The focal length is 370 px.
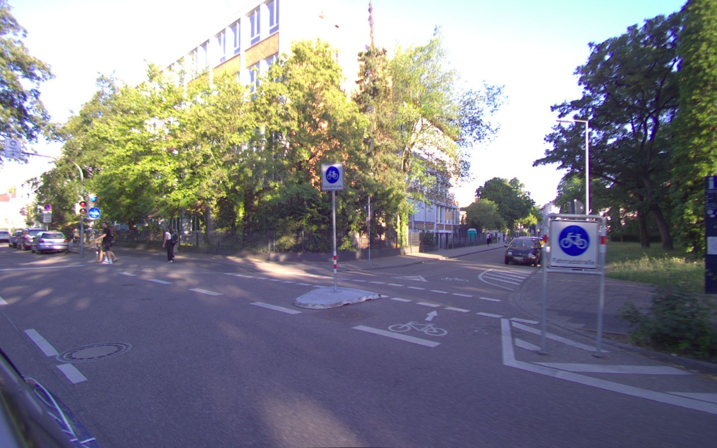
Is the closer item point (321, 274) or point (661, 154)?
point (321, 274)

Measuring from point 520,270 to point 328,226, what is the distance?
30.4ft

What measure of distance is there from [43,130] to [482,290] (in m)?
34.5

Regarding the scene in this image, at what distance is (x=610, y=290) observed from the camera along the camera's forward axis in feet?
32.5

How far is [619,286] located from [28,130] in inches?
1528

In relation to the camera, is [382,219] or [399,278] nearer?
[399,278]

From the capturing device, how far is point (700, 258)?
4770 mm

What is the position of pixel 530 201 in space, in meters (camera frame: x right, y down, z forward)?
(35.98, -4.32, 75.54)

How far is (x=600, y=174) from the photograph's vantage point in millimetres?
29109

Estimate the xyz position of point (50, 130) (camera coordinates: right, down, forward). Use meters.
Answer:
(-24.10, -7.19, 29.70)

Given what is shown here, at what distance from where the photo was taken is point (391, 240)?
84.6 ft

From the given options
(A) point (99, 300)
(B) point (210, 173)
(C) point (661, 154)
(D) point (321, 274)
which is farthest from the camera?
(C) point (661, 154)

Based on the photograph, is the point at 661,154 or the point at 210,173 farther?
the point at 661,154

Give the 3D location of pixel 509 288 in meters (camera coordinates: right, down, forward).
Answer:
(4.64, 1.88, 11.01)

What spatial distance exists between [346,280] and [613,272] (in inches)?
419

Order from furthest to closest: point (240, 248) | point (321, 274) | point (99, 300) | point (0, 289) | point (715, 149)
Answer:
point (240, 248)
point (715, 149)
point (321, 274)
point (0, 289)
point (99, 300)

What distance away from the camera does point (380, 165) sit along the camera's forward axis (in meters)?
24.1

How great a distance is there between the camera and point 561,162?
94.0ft

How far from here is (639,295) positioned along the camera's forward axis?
9040mm

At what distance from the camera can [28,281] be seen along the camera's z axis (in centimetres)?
1126

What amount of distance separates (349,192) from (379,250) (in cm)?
566

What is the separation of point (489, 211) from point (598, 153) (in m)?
42.2

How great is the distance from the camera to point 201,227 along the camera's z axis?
3159 centimetres
